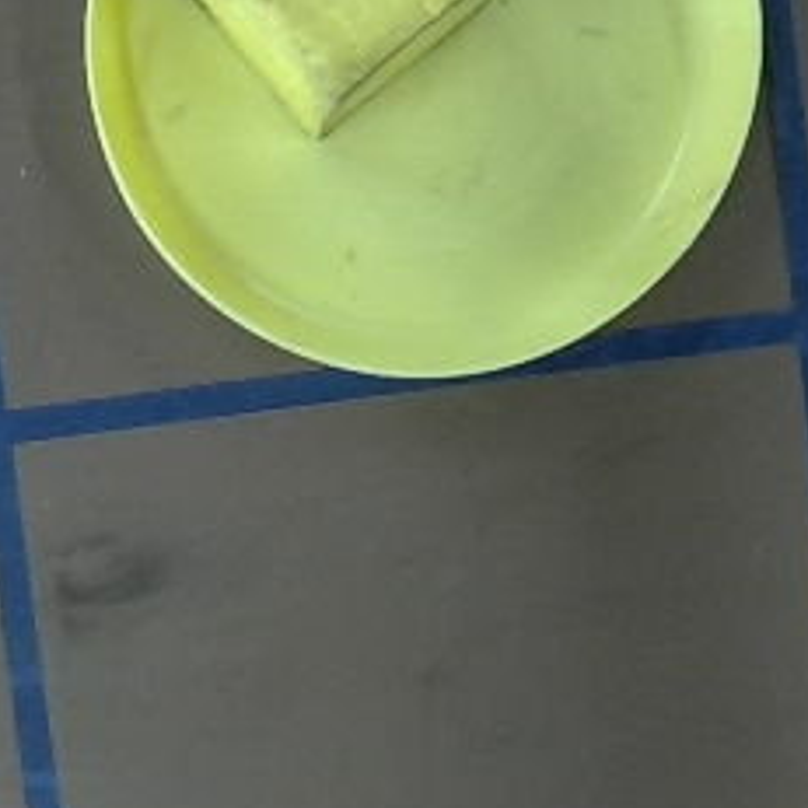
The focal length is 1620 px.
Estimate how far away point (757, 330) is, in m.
0.463
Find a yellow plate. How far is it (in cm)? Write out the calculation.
Location: (484, 215)
Endpoints: (85, 38), (757, 38)
Size in pixels = 757 - 85 = 672 px
True size ≈ 18.5 cm
Distance from the camera = focal length · true size / size in pixels = 1620 · 18.5 / 672 = 44.6 cm
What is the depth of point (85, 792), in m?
0.472
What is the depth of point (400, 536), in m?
0.467
